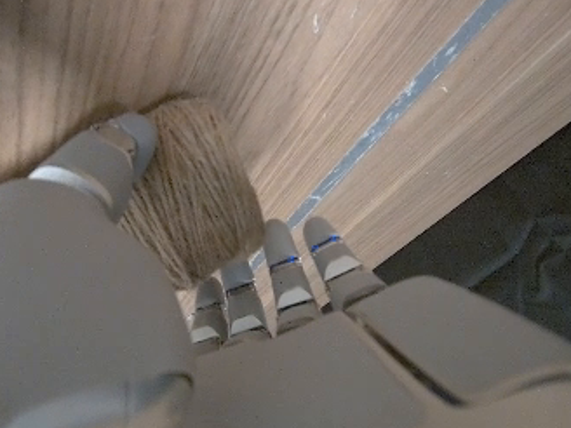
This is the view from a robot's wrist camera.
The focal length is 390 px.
camera-to-point at x=437, y=56 distance (centimetres): 26
range to the point at x=523, y=72 (centimetres): 33
camera-nearest of the point at x=244, y=32 and the point at x=319, y=169: point at x=244, y=32
